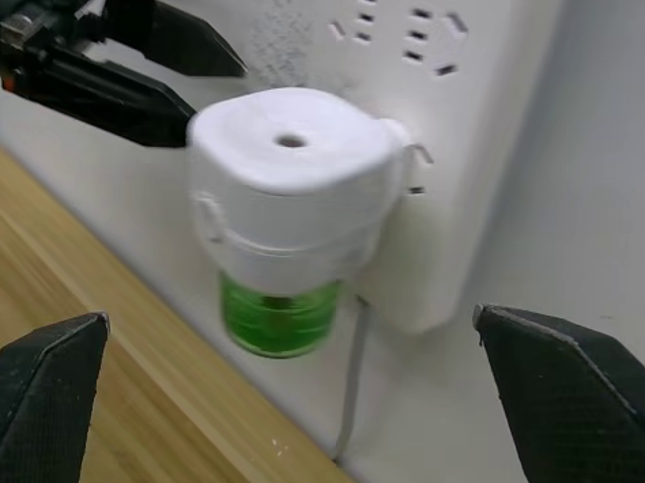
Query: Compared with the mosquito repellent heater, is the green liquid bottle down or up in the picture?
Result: down
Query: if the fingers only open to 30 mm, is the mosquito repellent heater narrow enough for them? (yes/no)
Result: no
